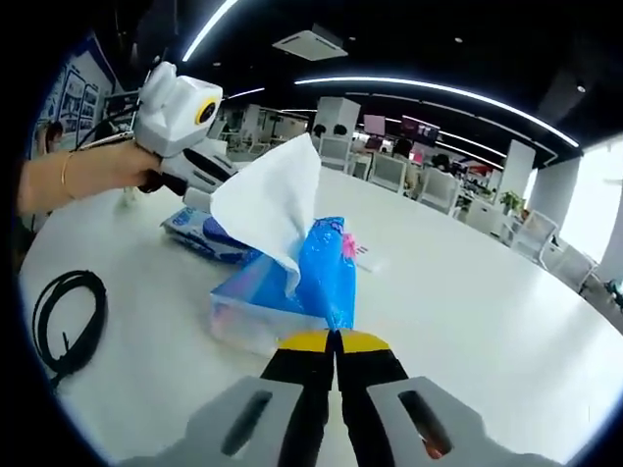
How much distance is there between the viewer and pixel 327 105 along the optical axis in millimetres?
3936

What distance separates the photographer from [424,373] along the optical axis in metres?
0.12

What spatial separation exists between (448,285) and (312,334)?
9.94 inches

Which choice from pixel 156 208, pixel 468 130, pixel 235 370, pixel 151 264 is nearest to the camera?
pixel 235 370

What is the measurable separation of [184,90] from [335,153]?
2.63 meters

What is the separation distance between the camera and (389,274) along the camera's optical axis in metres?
0.26

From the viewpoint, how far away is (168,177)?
0.501ft

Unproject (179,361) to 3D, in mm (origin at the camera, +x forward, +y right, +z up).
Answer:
(104, -96, -88)

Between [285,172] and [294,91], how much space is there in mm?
5218

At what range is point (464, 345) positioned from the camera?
0.15 m

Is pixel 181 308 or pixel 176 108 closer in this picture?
pixel 176 108

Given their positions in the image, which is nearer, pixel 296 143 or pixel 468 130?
pixel 296 143

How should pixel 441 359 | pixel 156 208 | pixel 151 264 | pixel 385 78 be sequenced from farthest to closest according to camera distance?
pixel 385 78, pixel 156 208, pixel 151 264, pixel 441 359

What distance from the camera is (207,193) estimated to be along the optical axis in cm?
16.4

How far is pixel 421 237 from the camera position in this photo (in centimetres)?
40.6

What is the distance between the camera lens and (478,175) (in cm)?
358.8

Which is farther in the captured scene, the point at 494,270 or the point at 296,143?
the point at 494,270

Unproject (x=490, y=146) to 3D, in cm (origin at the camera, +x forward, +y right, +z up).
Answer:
(320.0, 406.3, 209.3)

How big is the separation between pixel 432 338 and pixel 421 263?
0.16 m

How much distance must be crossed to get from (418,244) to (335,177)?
0.58m

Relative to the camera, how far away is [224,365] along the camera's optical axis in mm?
114

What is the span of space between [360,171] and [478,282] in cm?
298.0

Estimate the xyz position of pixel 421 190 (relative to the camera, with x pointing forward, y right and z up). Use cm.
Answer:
(241.3, 141.4, 56.8)
